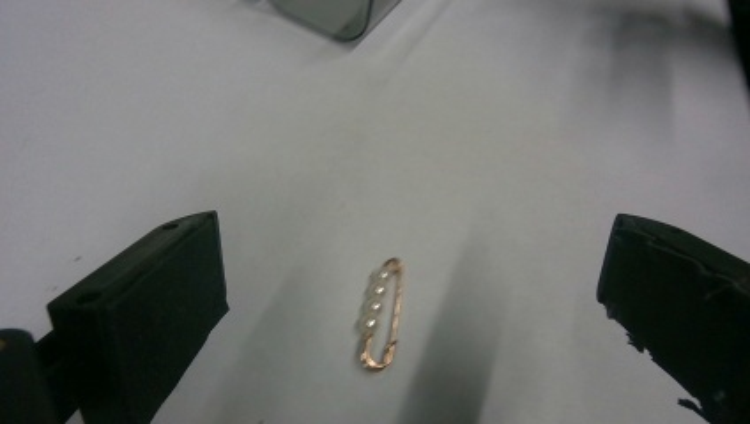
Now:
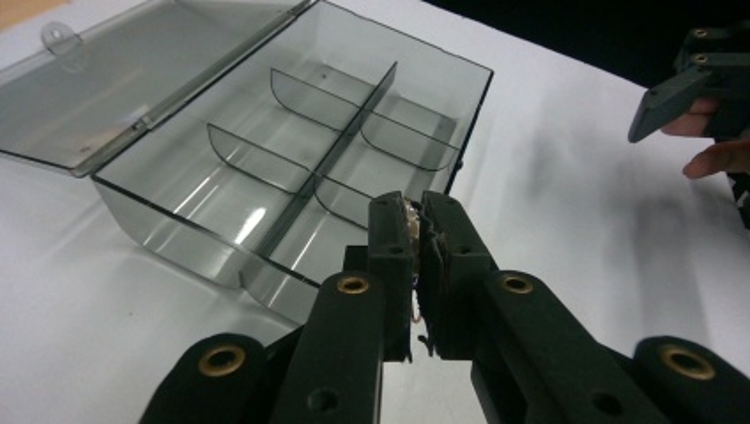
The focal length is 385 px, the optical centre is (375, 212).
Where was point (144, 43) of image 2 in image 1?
out of view
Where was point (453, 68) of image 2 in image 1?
out of view
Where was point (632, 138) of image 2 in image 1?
out of view
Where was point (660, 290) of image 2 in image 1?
[633, 68]
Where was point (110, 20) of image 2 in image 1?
out of view
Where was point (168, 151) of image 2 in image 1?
out of view
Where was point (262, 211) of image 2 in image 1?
out of view
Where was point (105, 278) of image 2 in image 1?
out of view
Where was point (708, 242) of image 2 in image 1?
[691, 49]
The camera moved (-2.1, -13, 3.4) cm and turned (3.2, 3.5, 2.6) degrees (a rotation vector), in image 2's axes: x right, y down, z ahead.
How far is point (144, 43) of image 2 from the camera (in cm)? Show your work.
Match in image 1: out of view, so can't triangulate
Depth ≈ 24.9 cm
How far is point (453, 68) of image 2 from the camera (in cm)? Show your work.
Match in image 1: out of view, so can't triangulate
Depth ≈ 24.3 cm
